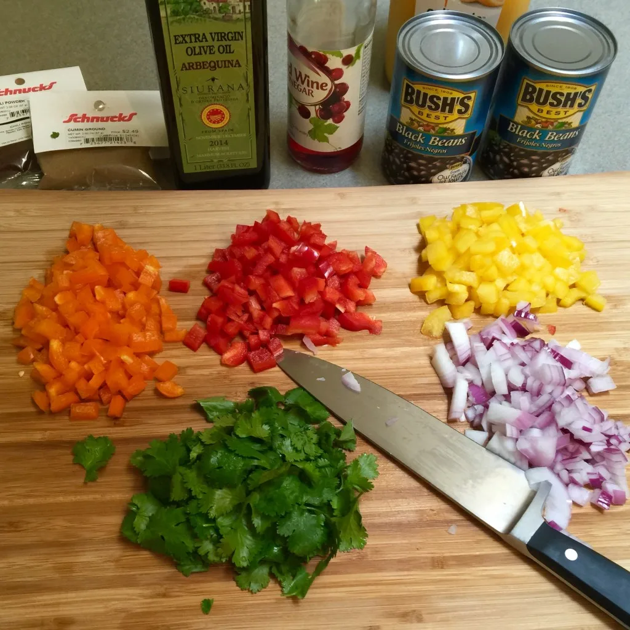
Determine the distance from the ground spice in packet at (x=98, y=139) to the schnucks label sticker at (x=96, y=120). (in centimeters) Approx. 1.6 cm
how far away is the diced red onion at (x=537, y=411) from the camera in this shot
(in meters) Approx. 0.629 m
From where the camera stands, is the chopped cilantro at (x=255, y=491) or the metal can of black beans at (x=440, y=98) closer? The chopped cilantro
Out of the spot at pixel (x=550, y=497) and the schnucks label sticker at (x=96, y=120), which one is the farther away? The schnucks label sticker at (x=96, y=120)
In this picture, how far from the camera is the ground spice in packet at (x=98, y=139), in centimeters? Approx. 73.2 cm
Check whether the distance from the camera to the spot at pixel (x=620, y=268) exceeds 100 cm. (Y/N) N
